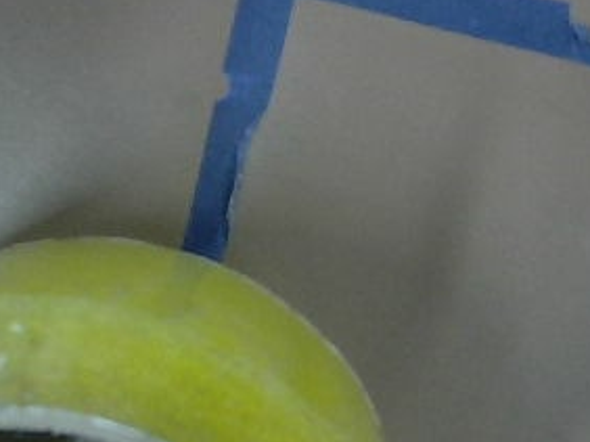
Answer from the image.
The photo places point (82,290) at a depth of 12.9 centimetres.
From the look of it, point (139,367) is 12.1 centimetres from the camera.
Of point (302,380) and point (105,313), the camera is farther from point (302,380).
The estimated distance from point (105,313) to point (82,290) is 0.8 centimetres.
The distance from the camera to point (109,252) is 16.5 centimetres.
